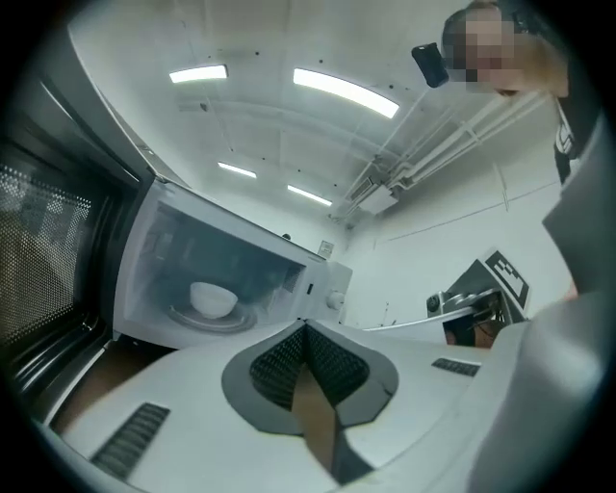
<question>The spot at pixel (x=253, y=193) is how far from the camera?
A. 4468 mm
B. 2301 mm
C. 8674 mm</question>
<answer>A</answer>
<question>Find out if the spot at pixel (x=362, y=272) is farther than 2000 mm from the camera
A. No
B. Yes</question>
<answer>B</answer>
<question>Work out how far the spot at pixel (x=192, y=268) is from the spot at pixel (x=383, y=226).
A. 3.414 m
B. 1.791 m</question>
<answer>A</answer>
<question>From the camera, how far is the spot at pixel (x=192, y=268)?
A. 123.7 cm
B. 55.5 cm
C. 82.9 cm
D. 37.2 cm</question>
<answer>D</answer>
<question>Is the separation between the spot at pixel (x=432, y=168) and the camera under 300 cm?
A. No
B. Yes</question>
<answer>B</answer>
